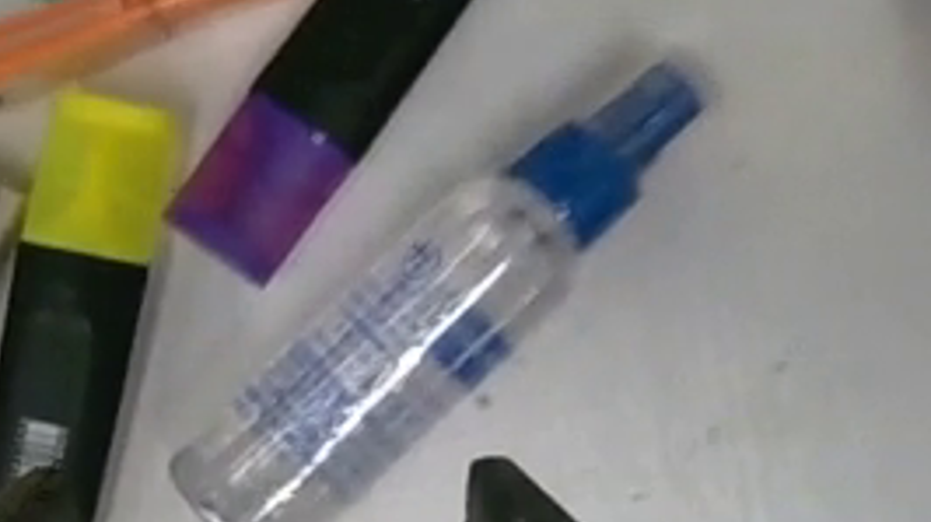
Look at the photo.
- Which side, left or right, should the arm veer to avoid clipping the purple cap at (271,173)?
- Right
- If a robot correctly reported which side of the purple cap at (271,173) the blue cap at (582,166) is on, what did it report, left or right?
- Right
